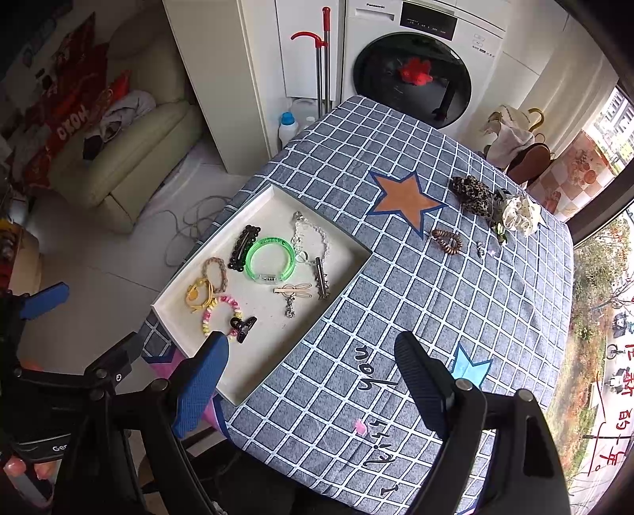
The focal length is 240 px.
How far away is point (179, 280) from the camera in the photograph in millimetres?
354

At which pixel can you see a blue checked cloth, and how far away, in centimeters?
(396,277), 36.4 centimeters

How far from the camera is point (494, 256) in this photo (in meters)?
0.371

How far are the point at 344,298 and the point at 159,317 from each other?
0.950 ft

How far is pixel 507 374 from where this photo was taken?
295 millimetres

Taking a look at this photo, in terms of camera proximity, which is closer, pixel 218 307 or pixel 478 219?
pixel 218 307

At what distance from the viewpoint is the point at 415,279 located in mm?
361

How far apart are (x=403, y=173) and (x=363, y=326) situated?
0.311m

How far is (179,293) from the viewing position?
1.187 feet

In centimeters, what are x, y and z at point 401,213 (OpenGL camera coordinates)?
(16.1, 10.0, -40.2)

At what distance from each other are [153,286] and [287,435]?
0.977 meters

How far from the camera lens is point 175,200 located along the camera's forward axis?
3.643 feet

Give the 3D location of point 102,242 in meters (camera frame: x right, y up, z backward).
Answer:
(-1.231, 0.167, -1.048)

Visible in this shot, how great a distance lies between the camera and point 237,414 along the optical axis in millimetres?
300

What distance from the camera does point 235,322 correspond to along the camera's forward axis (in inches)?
13.10

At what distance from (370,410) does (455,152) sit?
1.868ft

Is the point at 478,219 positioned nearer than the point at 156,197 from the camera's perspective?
Yes

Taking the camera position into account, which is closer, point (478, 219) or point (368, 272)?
point (368, 272)
